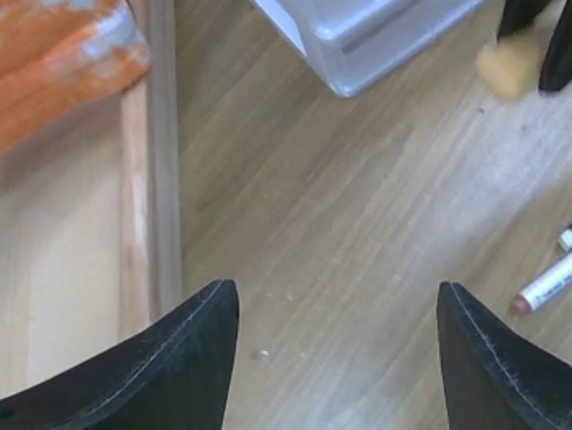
Query: Where along the depth axis is the spot at pixel (x=467, y=304), counting from the camera (inches)? Answer in JSON.
Result: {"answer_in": 4.8}
Query: At what distance from the camera does the spot at pixel (x=305, y=214) appear (inches)? Answer in JSON.
Result: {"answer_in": 16.4}
Query: How much is the distance from the spot at pixel (x=305, y=214) to the spot at pixel (x=218, y=230) (inches)? Answer in JSON.
Result: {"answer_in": 2.3}
